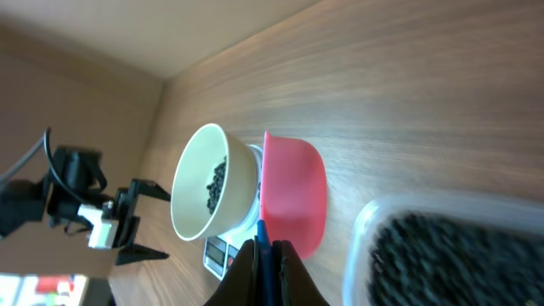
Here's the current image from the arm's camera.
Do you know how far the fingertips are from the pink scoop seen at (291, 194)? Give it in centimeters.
3.8 cm away.
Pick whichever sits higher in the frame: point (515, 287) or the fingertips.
In the frame, the fingertips appear higher than point (515, 287).
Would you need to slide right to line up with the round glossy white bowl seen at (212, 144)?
no
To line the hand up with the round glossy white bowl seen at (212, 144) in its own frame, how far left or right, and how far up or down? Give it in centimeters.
Go 9.4 cm left and 10.4 cm down.
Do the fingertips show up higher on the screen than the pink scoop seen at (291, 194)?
No.
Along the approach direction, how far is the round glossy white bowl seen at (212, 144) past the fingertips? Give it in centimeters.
About 34.1 cm along the axis.
